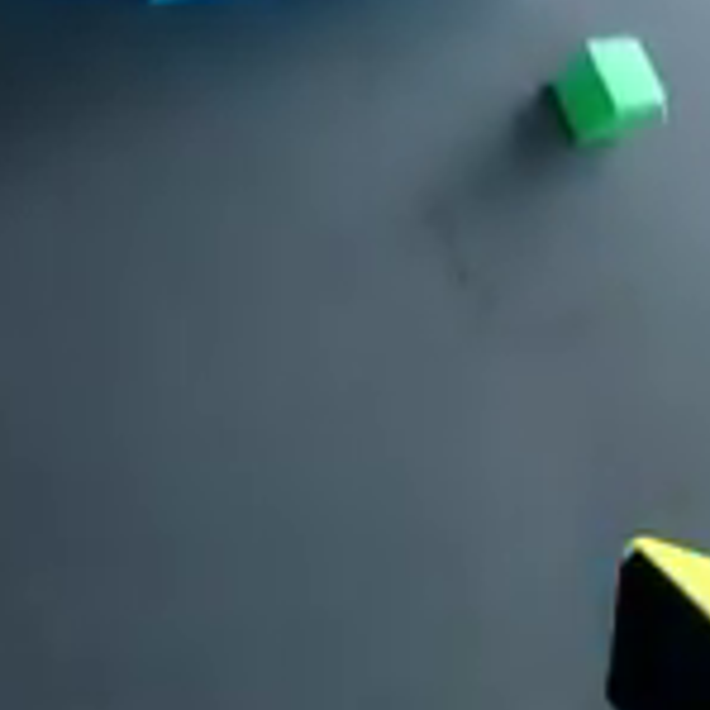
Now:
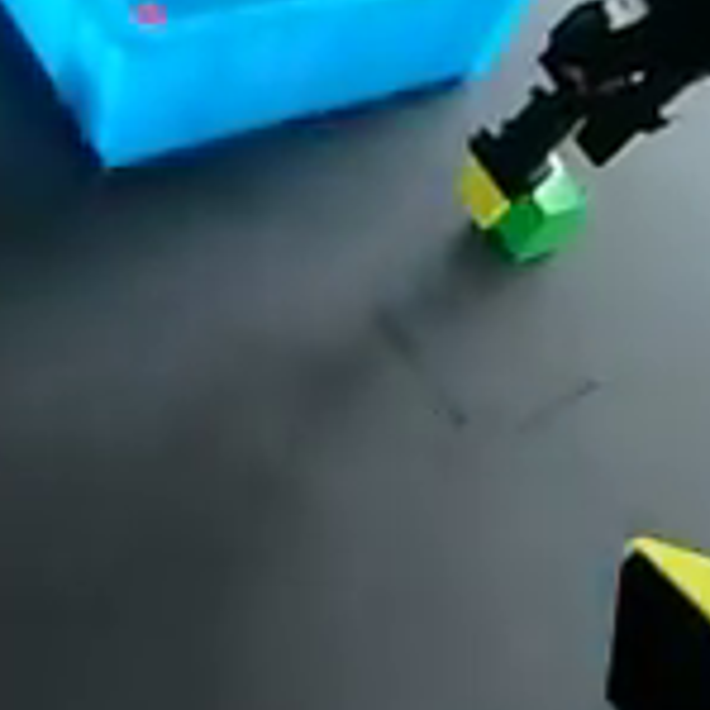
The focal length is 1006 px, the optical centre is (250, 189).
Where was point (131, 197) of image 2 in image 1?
[182, 30]
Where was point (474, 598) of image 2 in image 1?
[463, 519]
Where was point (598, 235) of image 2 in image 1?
[669, 132]
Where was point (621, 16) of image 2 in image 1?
moved
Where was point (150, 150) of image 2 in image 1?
out of view
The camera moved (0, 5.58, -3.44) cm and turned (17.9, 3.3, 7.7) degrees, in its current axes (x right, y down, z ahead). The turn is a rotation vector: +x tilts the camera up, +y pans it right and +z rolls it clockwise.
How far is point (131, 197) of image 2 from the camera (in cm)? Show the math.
In image 1: (182, 30)
Lens distortion: small
With the camera's turn undone = (182, 30) rotated by (-17.9, -3.3, -7.7) degrees = (124, 361)
Parallax in y = 361 - 197 = 164 px
Pixels from centre = 361 - 189 = 172 px
Depth = (focal length · move down - pixels from centre · move ahead) / parallax = (1006 · 5.58 - 172 · (-3.44)) / 164 = (5613.48 - (-591.68)) / 164 = 6205.16 / 164 = 37.8 cm
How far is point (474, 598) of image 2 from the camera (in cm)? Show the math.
In image 1: (463, 519)
Lens distortion: too large to triangulate
Depth by eye ≈ 30.0 cm
